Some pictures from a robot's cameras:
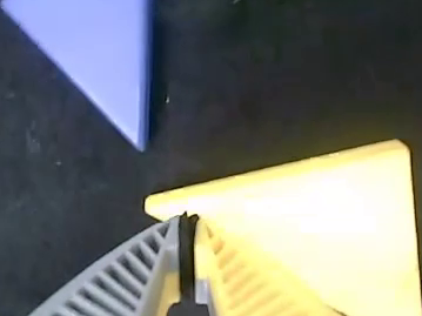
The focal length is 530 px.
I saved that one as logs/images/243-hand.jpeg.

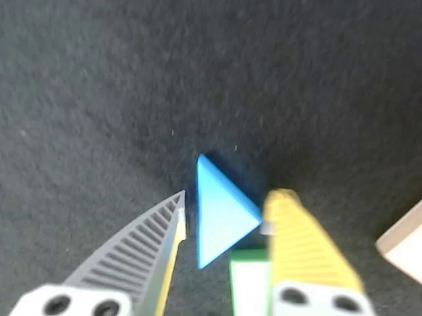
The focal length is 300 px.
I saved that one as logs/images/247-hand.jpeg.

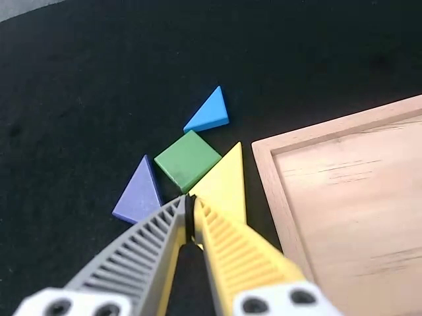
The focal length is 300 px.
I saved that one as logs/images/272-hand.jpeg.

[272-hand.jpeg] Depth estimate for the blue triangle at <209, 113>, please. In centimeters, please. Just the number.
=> 22.0
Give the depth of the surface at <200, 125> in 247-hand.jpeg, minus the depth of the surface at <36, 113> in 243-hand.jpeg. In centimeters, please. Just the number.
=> -4.4
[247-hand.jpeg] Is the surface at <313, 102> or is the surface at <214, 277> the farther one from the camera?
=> surface at <214, 277>
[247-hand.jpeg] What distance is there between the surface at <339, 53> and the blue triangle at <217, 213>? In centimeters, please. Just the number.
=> 6.2
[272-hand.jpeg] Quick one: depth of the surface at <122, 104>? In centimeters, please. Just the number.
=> 25.4
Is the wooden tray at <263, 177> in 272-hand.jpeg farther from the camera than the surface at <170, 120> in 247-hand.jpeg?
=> yes
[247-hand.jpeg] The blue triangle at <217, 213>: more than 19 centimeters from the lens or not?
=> no
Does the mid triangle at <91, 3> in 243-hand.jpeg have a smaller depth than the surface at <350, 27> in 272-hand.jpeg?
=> yes
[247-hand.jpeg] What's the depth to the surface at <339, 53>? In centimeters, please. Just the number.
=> 8.2
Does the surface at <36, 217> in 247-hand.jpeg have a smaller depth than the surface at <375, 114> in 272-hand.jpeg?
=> yes
